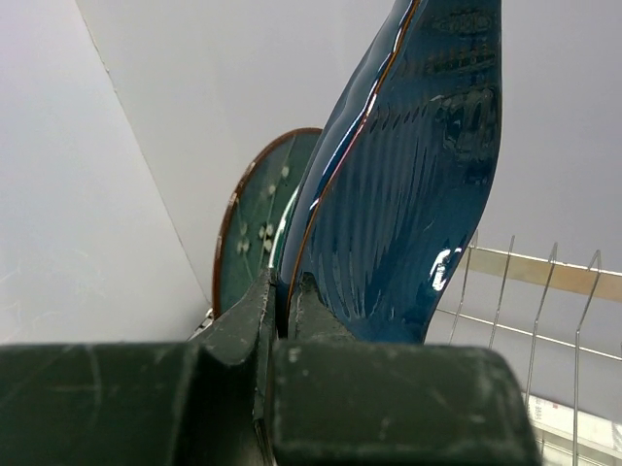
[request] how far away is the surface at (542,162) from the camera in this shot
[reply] 39 centimeters
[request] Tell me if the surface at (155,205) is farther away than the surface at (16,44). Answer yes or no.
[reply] yes
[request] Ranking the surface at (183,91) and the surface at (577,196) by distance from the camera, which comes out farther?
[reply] the surface at (183,91)
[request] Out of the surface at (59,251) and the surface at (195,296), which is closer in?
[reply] the surface at (59,251)
